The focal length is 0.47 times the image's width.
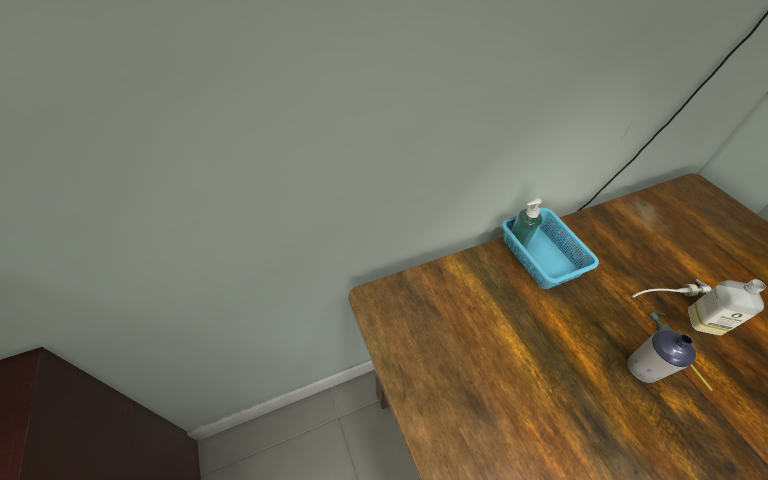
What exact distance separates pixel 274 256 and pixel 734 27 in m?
1.23

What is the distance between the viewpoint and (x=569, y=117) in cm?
90.1

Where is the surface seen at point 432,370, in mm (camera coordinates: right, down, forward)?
(112, 301, 855)

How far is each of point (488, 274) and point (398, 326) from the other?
0.30m

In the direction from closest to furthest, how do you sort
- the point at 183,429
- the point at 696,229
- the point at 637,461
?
the point at 637,461, the point at 696,229, the point at 183,429

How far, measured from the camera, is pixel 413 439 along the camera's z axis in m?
0.76

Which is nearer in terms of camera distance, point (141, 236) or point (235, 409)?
point (141, 236)

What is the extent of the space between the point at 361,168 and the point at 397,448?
3.816 ft

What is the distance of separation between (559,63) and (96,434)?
1.31 meters

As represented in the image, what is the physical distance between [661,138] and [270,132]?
3.880ft

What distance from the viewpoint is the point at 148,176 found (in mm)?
597

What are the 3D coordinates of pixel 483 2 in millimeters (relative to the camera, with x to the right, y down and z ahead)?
(162, -386, 602)

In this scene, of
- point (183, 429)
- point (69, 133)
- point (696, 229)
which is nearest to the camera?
point (69, 133)

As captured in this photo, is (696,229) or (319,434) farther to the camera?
(319,434)

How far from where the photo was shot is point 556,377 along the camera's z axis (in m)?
0.85

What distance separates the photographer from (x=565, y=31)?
709 mm

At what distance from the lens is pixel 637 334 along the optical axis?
36.14 inches

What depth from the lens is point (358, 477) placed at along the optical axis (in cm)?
136.5

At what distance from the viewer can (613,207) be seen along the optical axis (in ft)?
3.93

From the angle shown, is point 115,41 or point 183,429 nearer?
point 115,41

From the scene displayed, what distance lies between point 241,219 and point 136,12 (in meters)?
0.37

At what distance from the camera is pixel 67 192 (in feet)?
1.86

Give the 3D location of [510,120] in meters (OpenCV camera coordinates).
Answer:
(0.283, -0.267, 0.828)
